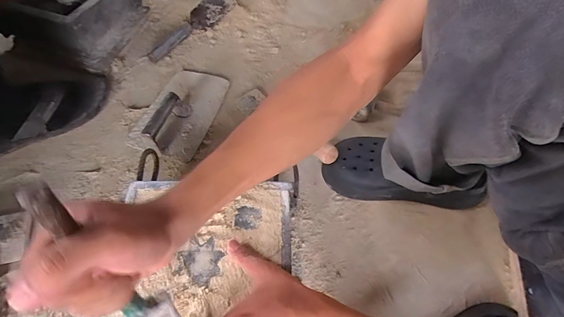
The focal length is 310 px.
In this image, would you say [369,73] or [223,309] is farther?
[223,309]

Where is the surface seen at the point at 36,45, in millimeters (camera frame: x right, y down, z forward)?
(-540, -250, 664)

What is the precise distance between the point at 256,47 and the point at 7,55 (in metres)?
0.60

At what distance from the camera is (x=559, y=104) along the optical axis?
160 mm

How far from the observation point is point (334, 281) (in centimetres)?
50.8

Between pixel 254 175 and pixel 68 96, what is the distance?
1.757 feet

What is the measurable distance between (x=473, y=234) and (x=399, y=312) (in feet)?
0.61

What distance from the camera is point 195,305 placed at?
363 millimetres

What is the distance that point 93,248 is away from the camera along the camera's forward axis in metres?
0.18

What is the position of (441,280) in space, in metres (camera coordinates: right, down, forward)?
(0.248, 0.189, 0.502)

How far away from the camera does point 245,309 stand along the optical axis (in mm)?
338

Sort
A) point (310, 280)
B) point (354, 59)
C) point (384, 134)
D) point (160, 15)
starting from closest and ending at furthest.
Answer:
point (354, 59) < point (310, 280) < point (384, 134) < point (160, 15)

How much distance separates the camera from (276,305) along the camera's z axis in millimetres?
327

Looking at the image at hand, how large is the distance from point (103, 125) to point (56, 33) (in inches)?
8.40

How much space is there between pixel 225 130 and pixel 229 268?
0.33m

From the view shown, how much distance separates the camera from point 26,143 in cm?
59.6

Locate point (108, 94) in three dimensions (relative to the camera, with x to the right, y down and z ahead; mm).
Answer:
(-370, -137, 650)

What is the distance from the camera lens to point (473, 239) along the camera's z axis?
53.2 cm

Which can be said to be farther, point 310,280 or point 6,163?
point 6,163

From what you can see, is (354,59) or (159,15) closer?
(354,59)

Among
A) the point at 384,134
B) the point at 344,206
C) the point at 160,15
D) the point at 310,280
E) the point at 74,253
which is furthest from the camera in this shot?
the point at 160,15

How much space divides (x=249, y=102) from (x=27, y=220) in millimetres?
459

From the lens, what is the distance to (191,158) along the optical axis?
1.978 ft
